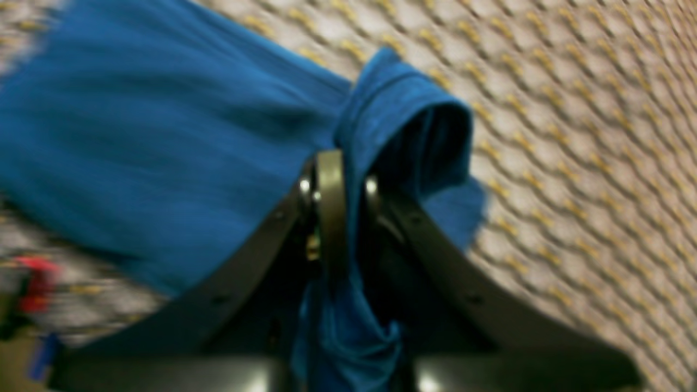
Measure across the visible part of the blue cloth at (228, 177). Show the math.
Real size ≈ 16.8 cm
Edge pixels: (160, 291), (301, 58)
Apparent size = √((301 − 160)² + (291 − 58)²) = 272 px
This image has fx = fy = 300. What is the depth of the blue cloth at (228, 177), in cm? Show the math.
Distance = focal length × real size / apparent size = 300 × 16.8 / 272 = 18.5 cm
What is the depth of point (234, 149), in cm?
18.7
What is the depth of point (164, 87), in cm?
18.0
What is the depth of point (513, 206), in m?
0.216
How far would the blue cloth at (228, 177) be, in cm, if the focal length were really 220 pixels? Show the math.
Distance = focal length × real size / apparent size = 220 × 16.8 / 272 = 13.6 cm
